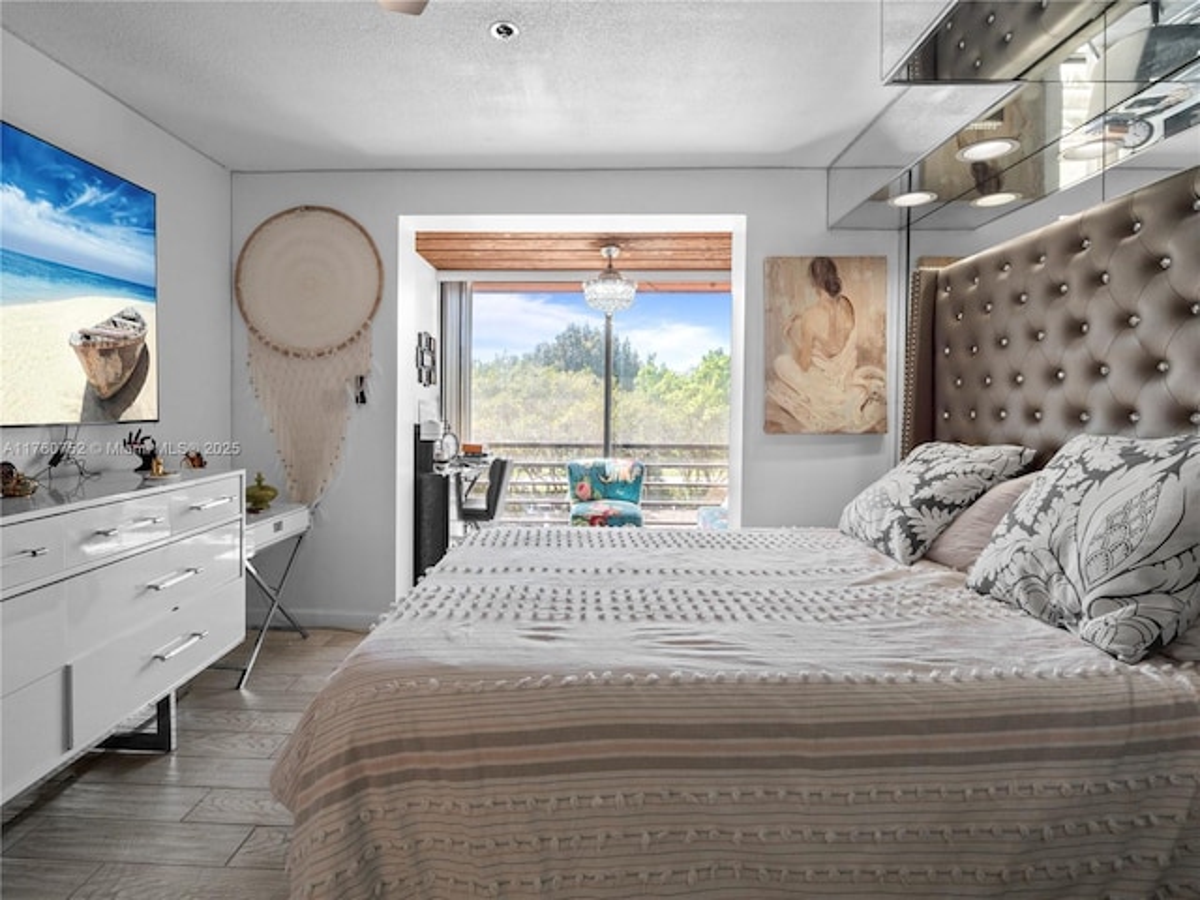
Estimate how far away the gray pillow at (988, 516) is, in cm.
203.1
